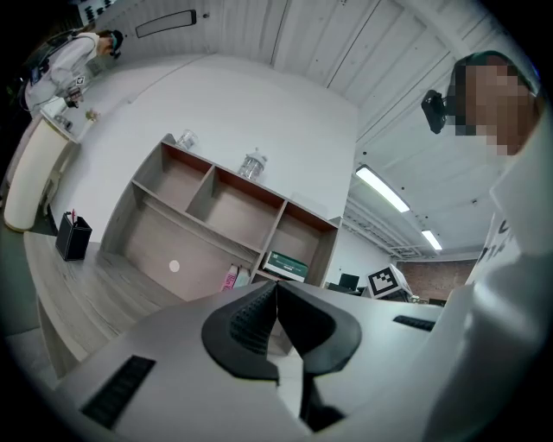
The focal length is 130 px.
estimated 3D distance, pixel [269, 124] to pixel [374, 135] (millimetres): 1570
true distance pixel [324, 268] to pixel [221, 214] (millimetres): 476
range to pixel [336, 158] (millimetres): 758
distance from pixel [338, 212] to pixel [208, 142] (millimetres): 791
distant one of pixel [374, 135], pixel [221, 214]: pixel [374, 135]
pixel [208, 142] depth value (millimetres): 583
pixel [324, 268] or pixel [338, 212] farther away: pixel [338, 212]
camera depth of pixel [269, 124] (millimetres): 691
